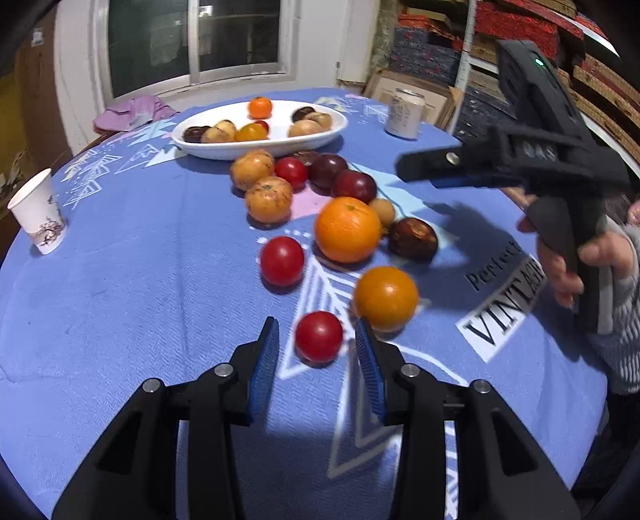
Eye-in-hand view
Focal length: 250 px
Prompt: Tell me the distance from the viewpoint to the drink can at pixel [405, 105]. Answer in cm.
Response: Approximately 33.7 cm

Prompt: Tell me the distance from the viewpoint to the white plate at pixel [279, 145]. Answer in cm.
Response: Approximately 23.6 cm

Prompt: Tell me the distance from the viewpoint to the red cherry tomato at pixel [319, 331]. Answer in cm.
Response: Approximately 11.7 cm

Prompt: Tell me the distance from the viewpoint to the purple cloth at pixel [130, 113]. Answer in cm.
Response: Approximately 67.5 cm

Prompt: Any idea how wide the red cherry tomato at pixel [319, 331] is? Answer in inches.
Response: Approximately 0.9 in

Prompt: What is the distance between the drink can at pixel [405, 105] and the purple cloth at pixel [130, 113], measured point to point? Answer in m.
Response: Approximately 1.078 m

